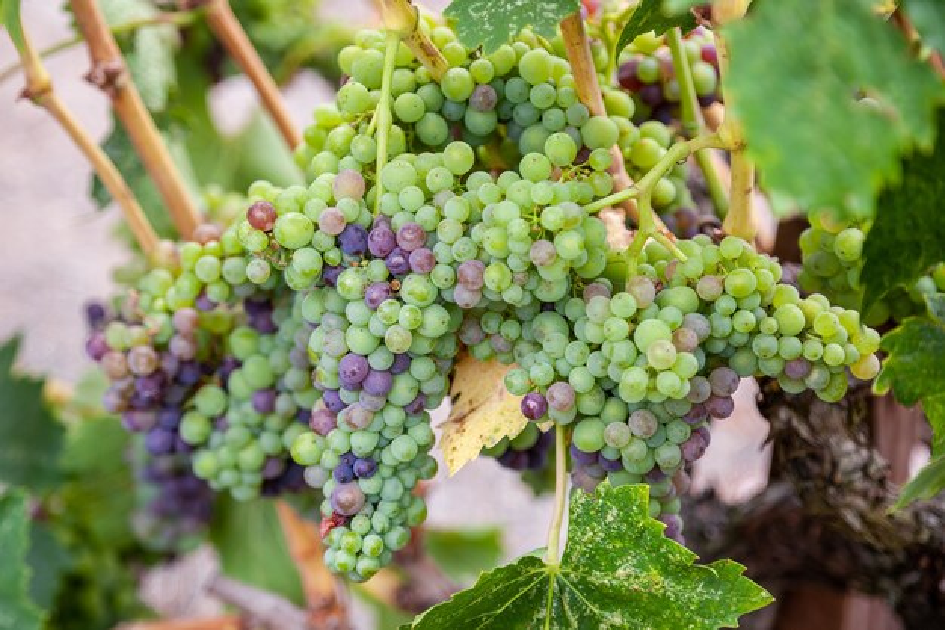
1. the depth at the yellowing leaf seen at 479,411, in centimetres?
The yellowing leaf seen at 479,411 sits about 63.4 centimetres away.
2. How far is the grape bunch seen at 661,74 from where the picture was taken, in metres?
0.698 metres from the camera.
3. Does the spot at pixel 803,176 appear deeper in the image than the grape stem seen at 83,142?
no
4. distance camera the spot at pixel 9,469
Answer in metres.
Its depth is about 0.974 metres.
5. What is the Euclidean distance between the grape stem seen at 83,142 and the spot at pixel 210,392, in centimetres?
Close to 14.5 centimetres.
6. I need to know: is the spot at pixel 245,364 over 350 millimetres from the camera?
yes
